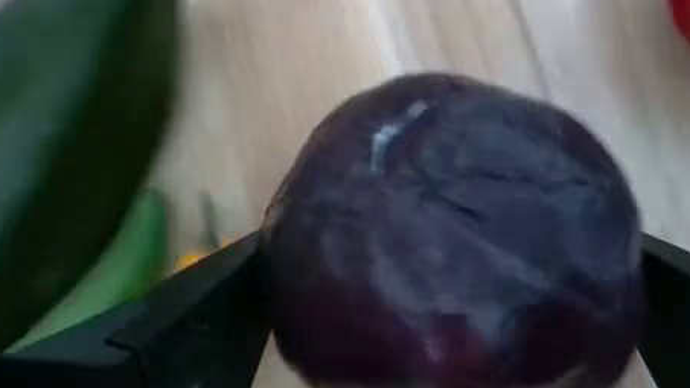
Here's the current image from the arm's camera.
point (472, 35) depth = 12.0 centimeters
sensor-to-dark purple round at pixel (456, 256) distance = 6.8 centimeters
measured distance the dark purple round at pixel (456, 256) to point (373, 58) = 6.9 centimeters
